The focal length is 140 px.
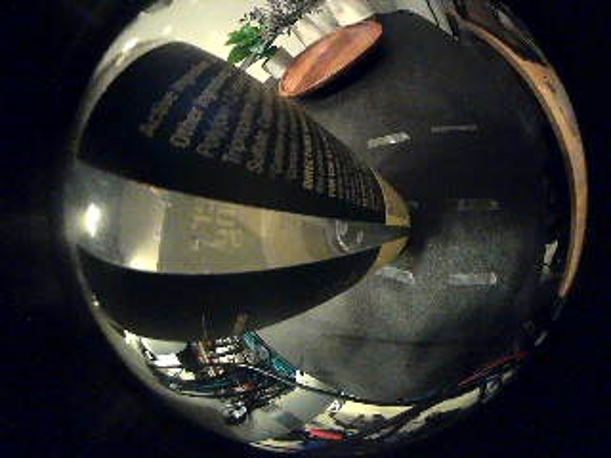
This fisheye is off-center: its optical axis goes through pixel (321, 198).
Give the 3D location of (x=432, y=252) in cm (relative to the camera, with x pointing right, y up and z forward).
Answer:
(9.3, -5.2, 10.0)

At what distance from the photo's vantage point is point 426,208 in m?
0.112

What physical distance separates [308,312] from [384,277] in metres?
0.113

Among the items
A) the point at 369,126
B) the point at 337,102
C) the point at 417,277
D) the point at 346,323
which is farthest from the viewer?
the point at 337,102

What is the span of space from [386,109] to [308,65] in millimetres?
224

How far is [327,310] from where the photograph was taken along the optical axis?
0.454 ft

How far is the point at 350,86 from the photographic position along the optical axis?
0.677 ft

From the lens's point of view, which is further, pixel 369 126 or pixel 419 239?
pixel 369 126

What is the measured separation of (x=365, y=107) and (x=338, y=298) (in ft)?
0.804

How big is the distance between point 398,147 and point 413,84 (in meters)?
0.105

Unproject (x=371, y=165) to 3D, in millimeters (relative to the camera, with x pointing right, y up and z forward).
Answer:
(51, 31, 154)

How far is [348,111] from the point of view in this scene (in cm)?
19.4

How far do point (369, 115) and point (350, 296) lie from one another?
221 millimetres

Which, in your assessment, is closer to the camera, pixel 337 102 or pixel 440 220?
pixel 440 220

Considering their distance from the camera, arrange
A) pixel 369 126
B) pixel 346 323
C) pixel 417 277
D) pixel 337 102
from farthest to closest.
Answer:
pixel 337 102
pixel 369 126
pixel 346 323
pixel 417 277

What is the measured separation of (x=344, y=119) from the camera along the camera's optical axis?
0.638 ft

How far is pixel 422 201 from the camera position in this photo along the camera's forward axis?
0.378 ft

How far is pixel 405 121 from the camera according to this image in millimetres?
141

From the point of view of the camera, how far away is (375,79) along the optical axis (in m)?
0.181

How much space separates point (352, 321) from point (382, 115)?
0.246m

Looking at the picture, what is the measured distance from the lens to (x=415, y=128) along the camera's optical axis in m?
0.132

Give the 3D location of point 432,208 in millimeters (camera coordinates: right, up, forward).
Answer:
(95, -14, 109)

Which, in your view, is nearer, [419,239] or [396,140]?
[419,239]
